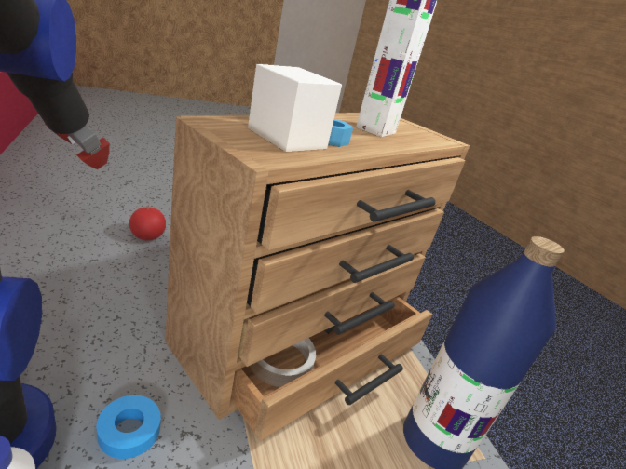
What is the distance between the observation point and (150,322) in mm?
637

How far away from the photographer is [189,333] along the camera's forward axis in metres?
0.536

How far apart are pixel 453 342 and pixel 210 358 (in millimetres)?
285

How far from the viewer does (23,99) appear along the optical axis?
116.2 centimetres

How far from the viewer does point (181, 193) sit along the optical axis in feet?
1.557

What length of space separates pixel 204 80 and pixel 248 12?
0.331 metres

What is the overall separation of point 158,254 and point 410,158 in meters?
0.516

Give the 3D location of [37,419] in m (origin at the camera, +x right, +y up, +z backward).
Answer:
(-0.296, -0.199, -0.434)

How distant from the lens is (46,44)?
1.402ft

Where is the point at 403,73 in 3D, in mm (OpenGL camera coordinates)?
(110, 196, -516)

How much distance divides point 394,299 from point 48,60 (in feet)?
1.937

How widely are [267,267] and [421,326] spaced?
0.356 m

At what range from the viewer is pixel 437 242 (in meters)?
2.695

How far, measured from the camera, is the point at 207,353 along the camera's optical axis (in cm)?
50.7

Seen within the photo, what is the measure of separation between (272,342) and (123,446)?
0.642 ft

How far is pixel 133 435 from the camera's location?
1.509 ft

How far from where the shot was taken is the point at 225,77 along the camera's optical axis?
71.51 inches

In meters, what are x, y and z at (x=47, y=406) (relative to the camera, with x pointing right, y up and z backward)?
(-0.295, -0.191, -0.449)
